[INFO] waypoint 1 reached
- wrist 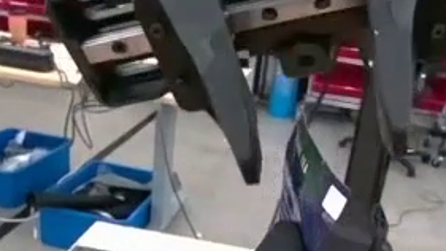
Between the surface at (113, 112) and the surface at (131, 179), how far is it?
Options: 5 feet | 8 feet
5 feet
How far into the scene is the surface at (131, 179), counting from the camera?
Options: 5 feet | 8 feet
8 feet
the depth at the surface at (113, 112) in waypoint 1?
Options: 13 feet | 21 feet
13 feet
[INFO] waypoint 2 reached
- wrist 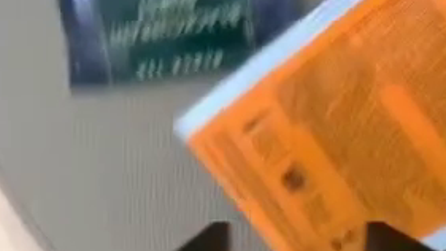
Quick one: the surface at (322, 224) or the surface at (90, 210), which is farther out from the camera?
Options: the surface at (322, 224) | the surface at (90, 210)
the surface at (90, 210)
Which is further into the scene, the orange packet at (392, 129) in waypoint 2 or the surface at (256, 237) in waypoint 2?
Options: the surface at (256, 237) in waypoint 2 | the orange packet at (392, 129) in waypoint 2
the surface at (256, 237) in waypoint 2
